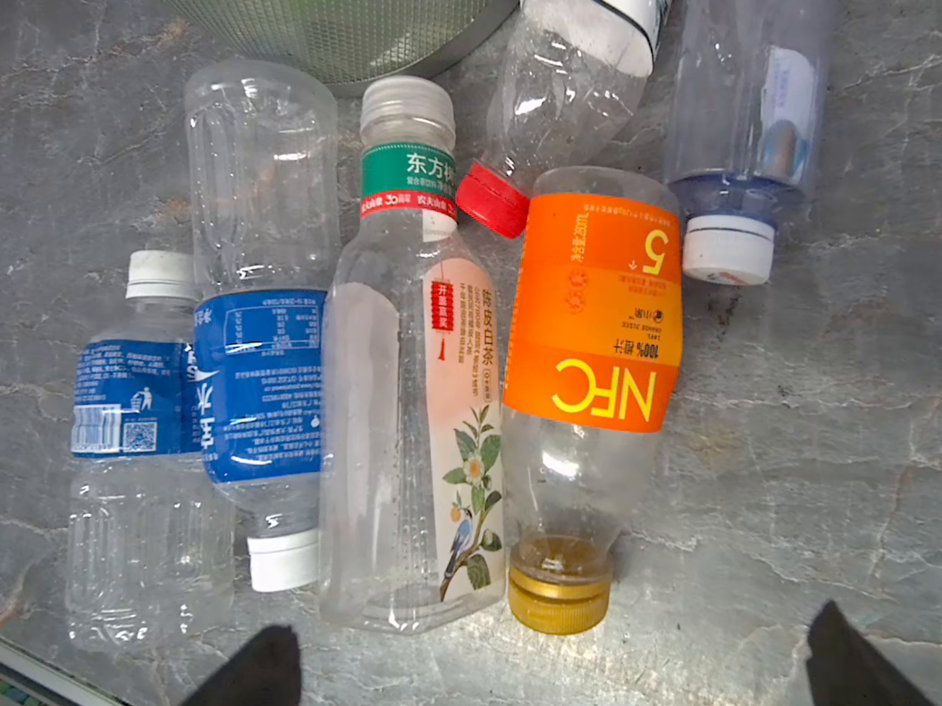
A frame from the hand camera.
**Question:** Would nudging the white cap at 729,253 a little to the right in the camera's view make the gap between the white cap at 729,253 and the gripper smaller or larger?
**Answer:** larger

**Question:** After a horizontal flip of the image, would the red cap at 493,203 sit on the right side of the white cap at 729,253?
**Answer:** yes

